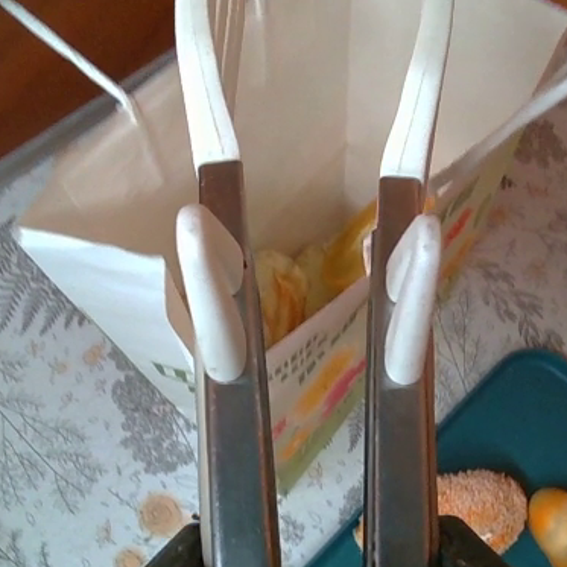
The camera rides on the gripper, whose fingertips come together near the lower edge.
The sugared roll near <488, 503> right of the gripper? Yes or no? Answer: Yes.
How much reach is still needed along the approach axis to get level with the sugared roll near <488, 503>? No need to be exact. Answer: ~8 inches.
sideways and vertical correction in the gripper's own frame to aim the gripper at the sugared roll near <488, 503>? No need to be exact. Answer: 4 inches right, 7 inches down.
